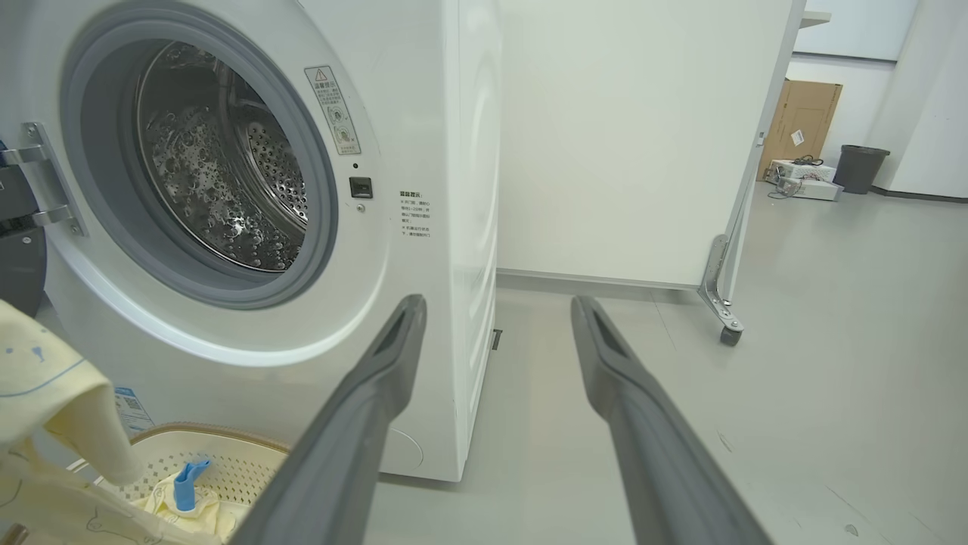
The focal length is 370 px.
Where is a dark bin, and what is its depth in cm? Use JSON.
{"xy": [861, 167], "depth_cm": 237.5}
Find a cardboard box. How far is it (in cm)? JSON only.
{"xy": [805, 113], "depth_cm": 245.6}
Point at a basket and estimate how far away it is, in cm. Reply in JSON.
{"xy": [227, 446], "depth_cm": 41.8}
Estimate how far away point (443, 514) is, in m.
0.454
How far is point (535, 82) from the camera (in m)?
0.719
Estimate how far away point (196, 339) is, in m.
0.418
